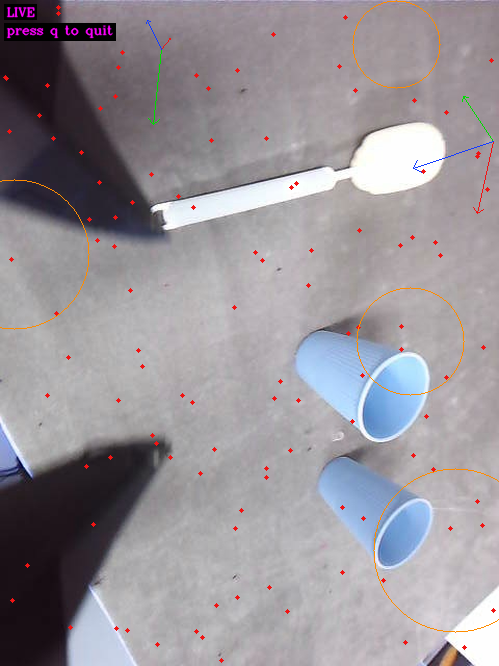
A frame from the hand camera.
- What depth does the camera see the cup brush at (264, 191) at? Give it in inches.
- about 14.8 inches
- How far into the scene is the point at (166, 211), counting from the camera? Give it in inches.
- about 13.6 inches
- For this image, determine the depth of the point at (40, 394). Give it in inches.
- about 13.8 inches
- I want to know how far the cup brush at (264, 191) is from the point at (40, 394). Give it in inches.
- about 9.1 inches
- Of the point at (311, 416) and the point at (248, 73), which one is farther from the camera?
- the point at (311, 416)
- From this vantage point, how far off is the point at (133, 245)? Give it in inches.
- about 13.8 inches
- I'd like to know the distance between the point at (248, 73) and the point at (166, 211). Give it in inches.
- about 4.8 inches
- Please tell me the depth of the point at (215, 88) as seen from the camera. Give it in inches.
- about 13.6 inches
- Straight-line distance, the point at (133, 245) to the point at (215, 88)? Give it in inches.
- about 5.0 inches
